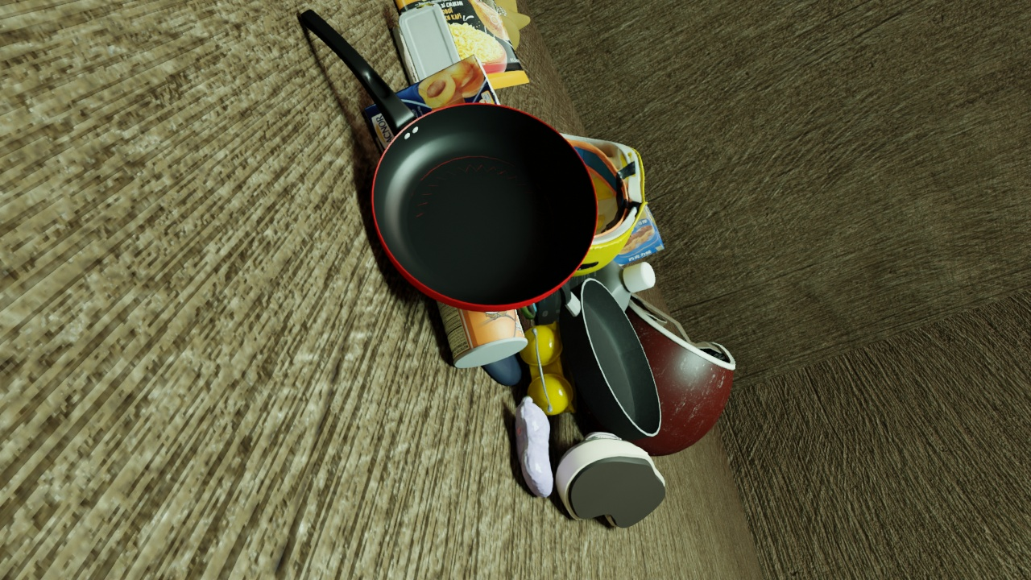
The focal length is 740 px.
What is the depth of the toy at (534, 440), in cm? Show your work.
Edges: (530, 397), (536, 496)
Physical size ≈ 10.7 cm
Size in the image = √((536 − 530)² + (496 − 397)²) = 99 px
Depth = focal length × physical size / size in the image = 740 × 10.7 / 99 = 80.0 cm
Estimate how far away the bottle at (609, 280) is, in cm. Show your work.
Edges: (539, 322), (654, 272)
Physical size ≈ 17.9 cm
Size in the image = √((654 − 539)² + (322 − 272)²) = 125 px
Depth = focal length × physical size / size in the image = 740 × 17.9 / 125 = 106.0 cm
